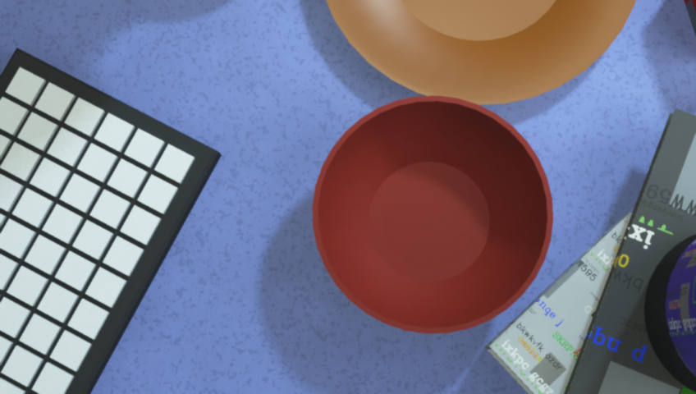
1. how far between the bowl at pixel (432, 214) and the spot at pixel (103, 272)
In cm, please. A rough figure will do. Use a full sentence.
Taking depth into account, the bowl at pixel (432, 214) and the spot at pixel (103, 272) are 18 cm apart.
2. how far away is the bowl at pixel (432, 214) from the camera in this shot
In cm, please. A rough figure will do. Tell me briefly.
The depth of the bowl at pixel (432, 214) is 58 cm.
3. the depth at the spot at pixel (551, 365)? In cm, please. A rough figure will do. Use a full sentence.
The spot at pixel (551, 365) has a depth from the camera of 54 cm.
